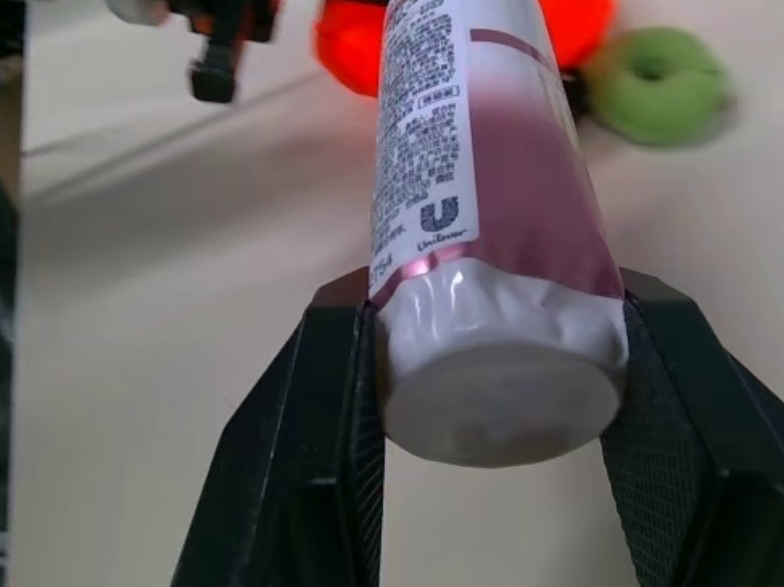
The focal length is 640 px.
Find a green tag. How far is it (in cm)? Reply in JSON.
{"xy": [657, 84], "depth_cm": 24.2}
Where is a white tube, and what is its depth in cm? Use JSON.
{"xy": [485, 213], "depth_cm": 7.7}
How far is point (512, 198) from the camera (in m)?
0.079
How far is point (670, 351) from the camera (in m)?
0.068
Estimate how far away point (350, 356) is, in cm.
6.9
